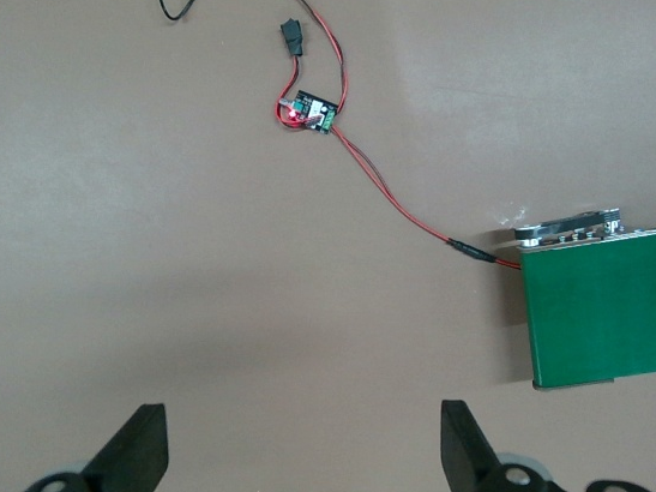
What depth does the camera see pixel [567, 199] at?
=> It's roughly 53.5 cm from the lens.
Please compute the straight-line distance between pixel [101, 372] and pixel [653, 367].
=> I'd say 63.7 cm.
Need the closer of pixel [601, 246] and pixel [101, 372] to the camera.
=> Pixel [601, 246] is nearer.
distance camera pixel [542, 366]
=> Looks like 49.5 cm.
